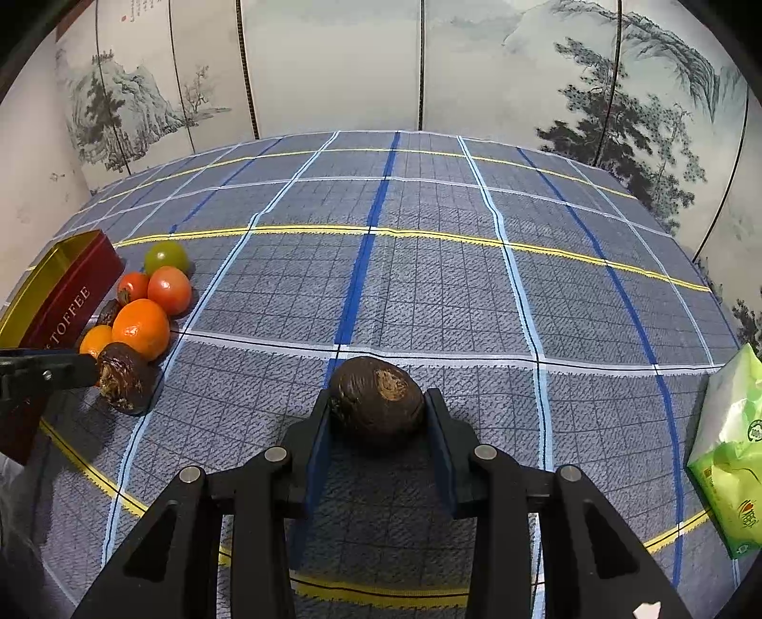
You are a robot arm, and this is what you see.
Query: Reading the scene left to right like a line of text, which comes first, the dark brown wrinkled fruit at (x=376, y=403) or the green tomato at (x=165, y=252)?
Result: the green tomato
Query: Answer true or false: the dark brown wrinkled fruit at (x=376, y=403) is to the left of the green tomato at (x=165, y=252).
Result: false
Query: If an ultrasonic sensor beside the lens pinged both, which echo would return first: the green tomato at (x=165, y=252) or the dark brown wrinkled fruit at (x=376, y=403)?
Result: the dark brown wrinkled fruit
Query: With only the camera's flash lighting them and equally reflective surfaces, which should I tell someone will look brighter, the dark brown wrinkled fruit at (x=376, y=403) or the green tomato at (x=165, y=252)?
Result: the dark brown wrinkled fruit
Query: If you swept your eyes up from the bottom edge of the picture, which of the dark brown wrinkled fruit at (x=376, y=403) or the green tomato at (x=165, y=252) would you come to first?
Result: the dark brown wrinkled fruit
